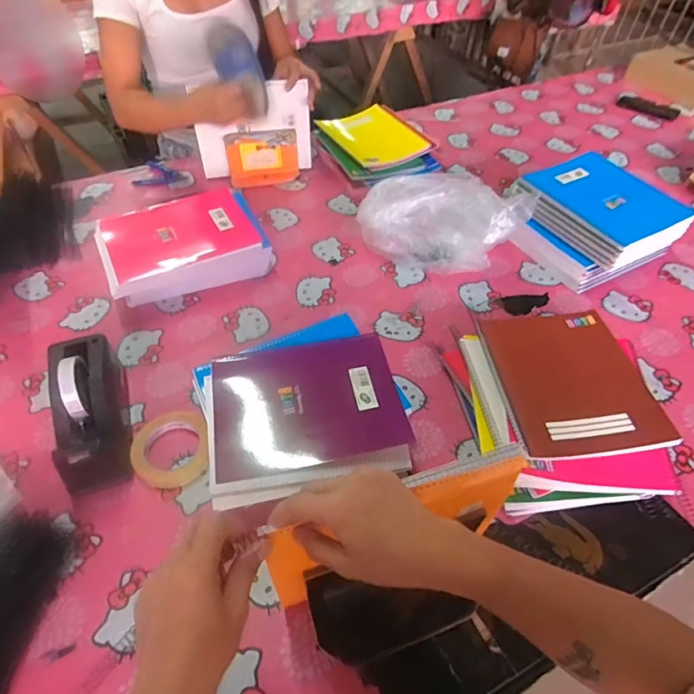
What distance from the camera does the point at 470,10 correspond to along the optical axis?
2.36m

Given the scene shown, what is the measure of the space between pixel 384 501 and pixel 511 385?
390 millimetres

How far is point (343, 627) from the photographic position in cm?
51.8

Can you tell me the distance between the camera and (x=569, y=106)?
142.1cm

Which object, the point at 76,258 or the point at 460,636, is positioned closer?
the point at 460,636

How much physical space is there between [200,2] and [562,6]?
5.186 ft

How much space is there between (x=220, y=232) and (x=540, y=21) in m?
1.98

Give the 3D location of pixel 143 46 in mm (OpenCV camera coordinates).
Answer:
(-455, -673, 1044)

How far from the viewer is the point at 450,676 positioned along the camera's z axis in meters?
0.50

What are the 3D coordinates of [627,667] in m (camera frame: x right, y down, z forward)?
(0.199, 0.228, 0.331)

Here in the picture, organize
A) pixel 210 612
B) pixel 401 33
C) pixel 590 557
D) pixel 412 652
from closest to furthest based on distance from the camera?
pixel 210 612
pixel 412 652
pixel 590 557
pixel 401 33

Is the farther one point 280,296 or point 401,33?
point 401,33

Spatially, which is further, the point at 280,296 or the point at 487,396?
the point at 280,296

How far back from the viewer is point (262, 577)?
1.807 ft

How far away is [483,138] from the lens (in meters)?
1.31

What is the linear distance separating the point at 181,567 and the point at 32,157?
2.35m

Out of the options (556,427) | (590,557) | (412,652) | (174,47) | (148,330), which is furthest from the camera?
(174,47)

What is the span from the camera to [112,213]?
3.408ft

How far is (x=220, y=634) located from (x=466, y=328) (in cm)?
58.3

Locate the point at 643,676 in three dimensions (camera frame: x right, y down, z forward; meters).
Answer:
(0.208, 0.232, 0.328)

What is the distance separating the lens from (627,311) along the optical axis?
0.87 m

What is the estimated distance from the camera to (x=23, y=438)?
673mm

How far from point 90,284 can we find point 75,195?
314 millimetres
